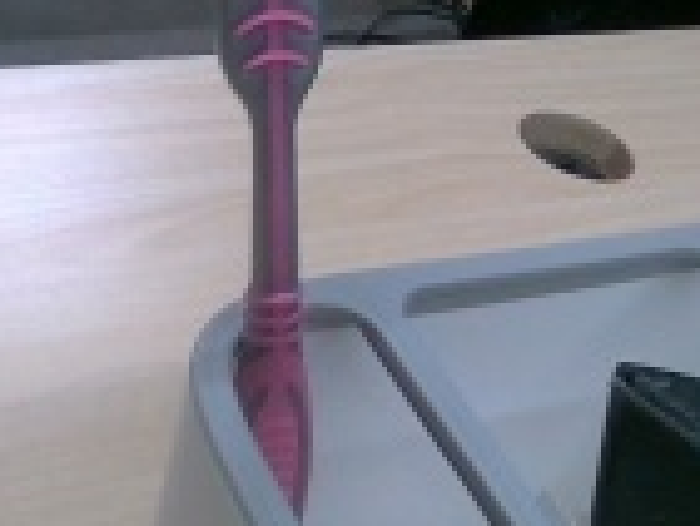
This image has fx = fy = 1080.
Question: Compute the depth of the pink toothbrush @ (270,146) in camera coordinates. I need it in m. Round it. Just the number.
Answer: 0.17

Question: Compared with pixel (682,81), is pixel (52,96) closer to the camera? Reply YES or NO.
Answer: YES

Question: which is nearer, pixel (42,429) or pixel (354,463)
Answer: pixel (354,463)

